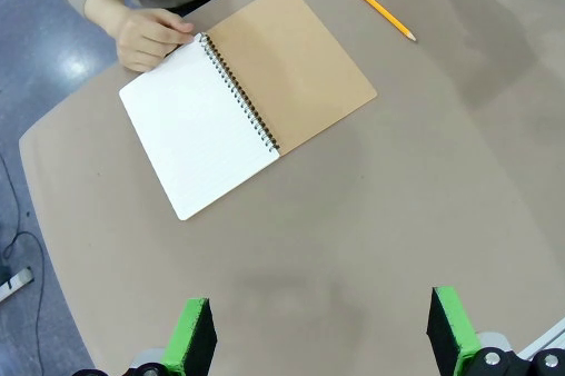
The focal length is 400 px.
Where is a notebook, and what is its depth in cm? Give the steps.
Location: (264, 81)
Endpoints: (148, 155), (331, 36)
Span in the image = √((331 − 148)² + (155 − 36)²) = 218 px
Real span ≈ 27.6 cm
Distance = focal length × real span ÷ span in the image = 400 × 27.6 ÷ 218 = 50.6 cm
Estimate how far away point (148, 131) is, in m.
0.501
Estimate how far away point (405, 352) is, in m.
0.399
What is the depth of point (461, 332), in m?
0.108
